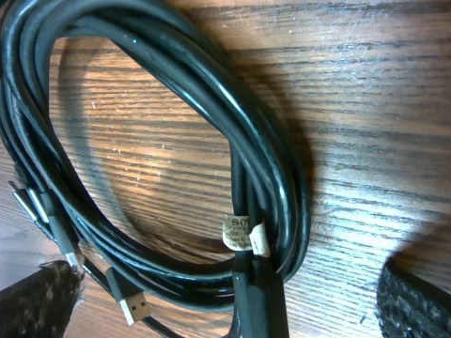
Position of the white tag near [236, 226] w.r.t. the fingertips, camera axes x right, y down, z forward, in metres.
[0.001, -0.016, 0.004]

From the spot where the gripper fingertips meet, where is the small plug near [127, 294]? I want three numbers in metres, along the camera axes x right, y down, z forward.
[-0.054, 0.031, 0.062]

